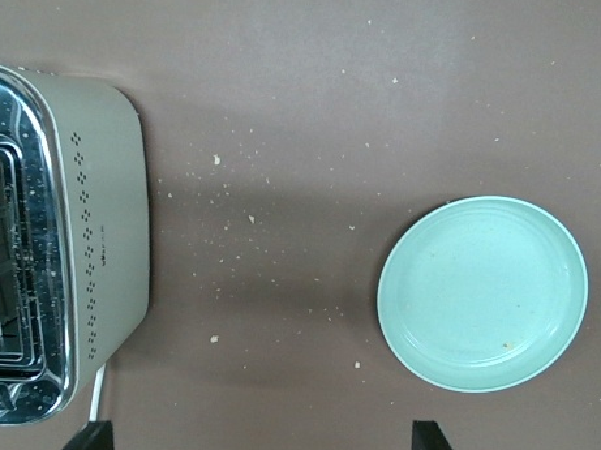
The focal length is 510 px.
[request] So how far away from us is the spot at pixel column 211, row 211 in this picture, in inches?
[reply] About 19.5 in
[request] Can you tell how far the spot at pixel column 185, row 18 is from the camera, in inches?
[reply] About 18.2 in
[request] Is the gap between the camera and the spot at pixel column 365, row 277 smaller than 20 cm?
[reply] No
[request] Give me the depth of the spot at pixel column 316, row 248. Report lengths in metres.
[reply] About 0.501 m
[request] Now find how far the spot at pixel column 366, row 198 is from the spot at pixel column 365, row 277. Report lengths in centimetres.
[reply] About 7.9 cm
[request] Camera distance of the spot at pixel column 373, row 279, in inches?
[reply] About 19.9 in
